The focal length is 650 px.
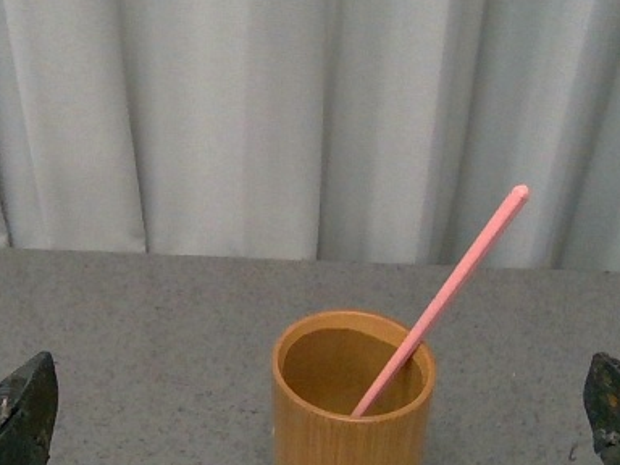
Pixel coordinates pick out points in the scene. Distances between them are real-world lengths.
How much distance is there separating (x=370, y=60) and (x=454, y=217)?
0.195 metres

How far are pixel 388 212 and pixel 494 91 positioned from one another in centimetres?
14.9

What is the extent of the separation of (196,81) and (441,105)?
0.216 metres

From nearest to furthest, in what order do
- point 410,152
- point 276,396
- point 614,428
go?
point 614,428 < point 276,396 < point 410,152

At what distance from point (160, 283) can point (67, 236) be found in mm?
116

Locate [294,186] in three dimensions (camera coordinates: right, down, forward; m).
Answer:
(-0.015, -0.043, 0.605)

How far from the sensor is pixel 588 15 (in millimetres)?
534

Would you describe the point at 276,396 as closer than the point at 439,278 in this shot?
Yes

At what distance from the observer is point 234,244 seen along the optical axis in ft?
2.084

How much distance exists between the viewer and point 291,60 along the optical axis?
1.774ft

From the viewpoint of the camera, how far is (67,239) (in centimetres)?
62.6

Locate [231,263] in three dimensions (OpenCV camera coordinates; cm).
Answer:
(-7.7, 3.1, 62.4)

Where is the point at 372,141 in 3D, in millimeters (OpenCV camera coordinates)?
(58, -86, 613)

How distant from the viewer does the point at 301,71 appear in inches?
21.61

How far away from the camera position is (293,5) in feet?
1.698

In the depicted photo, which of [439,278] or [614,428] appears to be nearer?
[614,428]

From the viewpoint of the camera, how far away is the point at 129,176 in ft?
1.963

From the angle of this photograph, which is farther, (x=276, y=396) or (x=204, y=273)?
(x=204, y=273)

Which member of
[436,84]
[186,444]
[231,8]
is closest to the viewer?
[186,444]

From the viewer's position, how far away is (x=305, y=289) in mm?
597

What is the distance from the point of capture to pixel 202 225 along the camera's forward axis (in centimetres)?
63.5

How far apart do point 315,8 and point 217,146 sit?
150 millimetres

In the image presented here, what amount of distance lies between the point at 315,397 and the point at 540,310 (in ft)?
0.967
